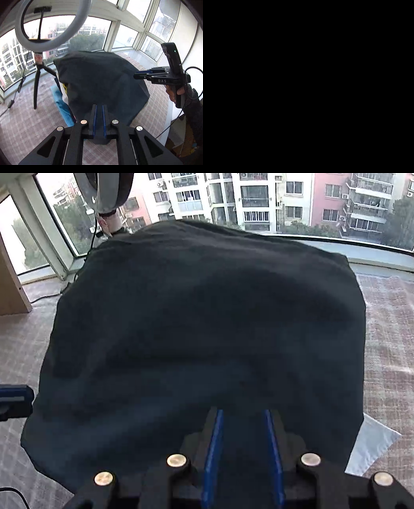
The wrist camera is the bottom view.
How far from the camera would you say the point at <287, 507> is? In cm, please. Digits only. 5.6
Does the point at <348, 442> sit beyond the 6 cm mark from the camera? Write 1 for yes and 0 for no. 1
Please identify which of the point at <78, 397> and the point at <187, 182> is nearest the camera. point at <78, 397>
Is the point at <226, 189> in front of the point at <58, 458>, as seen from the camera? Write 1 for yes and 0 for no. 0
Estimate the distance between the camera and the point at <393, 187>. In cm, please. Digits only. 27.5
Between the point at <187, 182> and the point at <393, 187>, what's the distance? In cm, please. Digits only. 38.1
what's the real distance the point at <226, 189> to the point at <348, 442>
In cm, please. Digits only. 44.8
